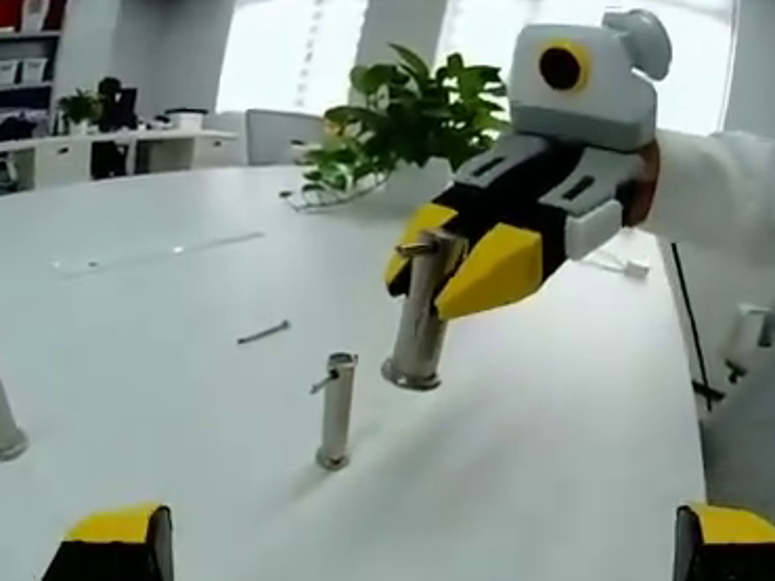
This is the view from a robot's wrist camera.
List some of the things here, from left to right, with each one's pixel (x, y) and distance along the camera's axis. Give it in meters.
- green potted plant: [78, 110], 2.322 m
- metal pin: [338, 384], 0.202 m
- green potted plant: [403, 114], 0.824 m

